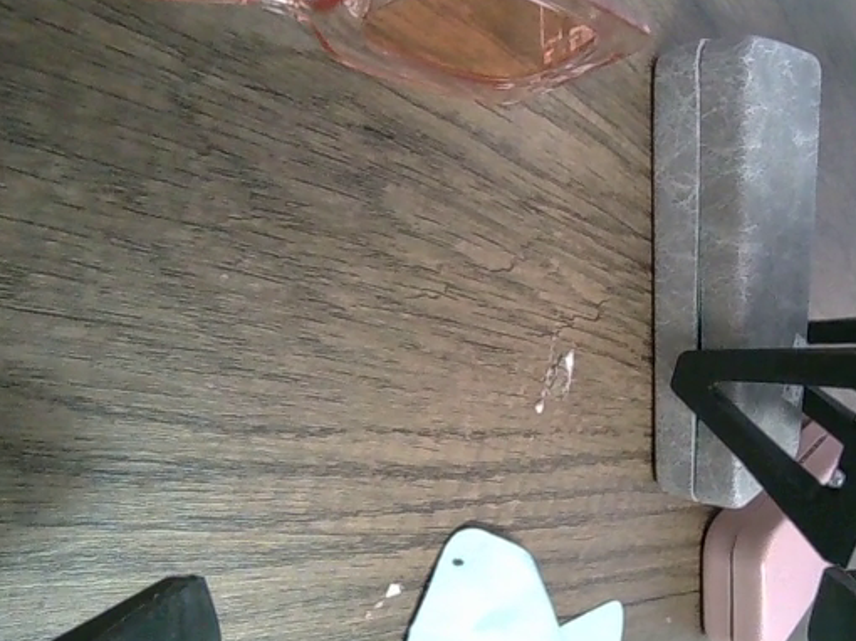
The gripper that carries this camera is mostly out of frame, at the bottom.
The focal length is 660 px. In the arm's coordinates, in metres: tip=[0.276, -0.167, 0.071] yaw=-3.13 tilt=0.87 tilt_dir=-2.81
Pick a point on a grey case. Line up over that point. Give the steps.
Grey case: pixel (735, 103)
Spot straight below the gripper: (281, 502)
Offset right in the image ≈ 0.143 m
Offset up in the image ≈ 0.096 m
Image right, in the arm's axes = (cos(yaw), sin(yaw)) = (cos(-3.13), sin(-3.13)) = (-1.000, -0.012)
Image up, in the arm's axes = (-sin(yaw), cos(yaw)) = (0.012, -1.000)
Move = offset right × image right + offset up × image up = 0.143 × (-1.000, -0.012) + 0.096 × (0.012, -1.000) = (-0.142, -0.098) m
Target = tip + move = (0.276, -0.167) + (-0.142, -0.098) = (0.134, -0.265) m
Length of the move = √((-0.142)² + (-0.098)²) = 0.173 m
Lined up to begin with (within 0.02 m)? 0.173 ≥ 0.02, so no
